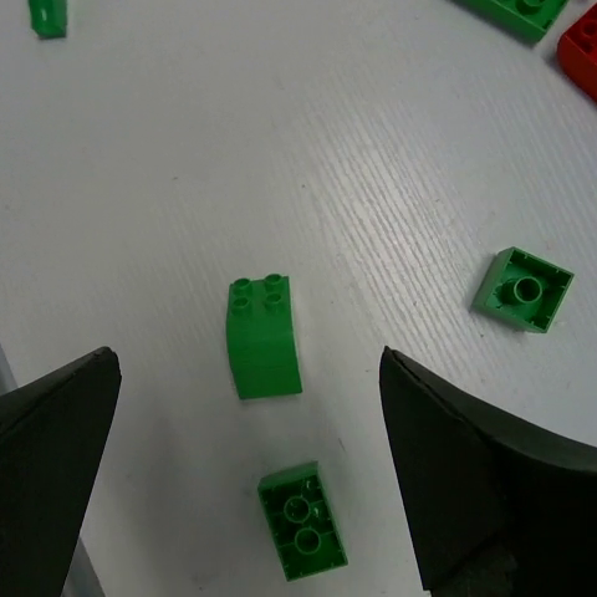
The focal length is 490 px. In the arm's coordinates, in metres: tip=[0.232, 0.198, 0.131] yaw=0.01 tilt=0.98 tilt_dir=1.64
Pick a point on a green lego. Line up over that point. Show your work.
Green lego: pixel (521, 292)
Going straight down, the gripper lands at: (269, 357)
Offset right in the picture ≈ 0.123 m
Offset up in the picture ≈ 0.033 m
Picture right, in the arm's axes = (cos(yaw), sin(yaw)) = (cos(0.01), sin(0.01)) = (1.000, 0.010)
Picture up, in the arm's axes = (-sin(yaw), cos(yaw)) = (-0.010, 1.000)
Move = offset right · picture right + offset up · picture up = 0.123 · (1.000, 0.010) + 0.033 · (-0.010, 1.000) = (0.123, 0.034) m
Goal = tip + move = (0.232, 0.198) + (0.123, 0.034) = (0.355, 0.232) m
Length of the move = √(0.123² + 0.034²) = 0.128 m
Lined up before moving (within 0.02 m)? 0.128 ≥ 0.02, so no
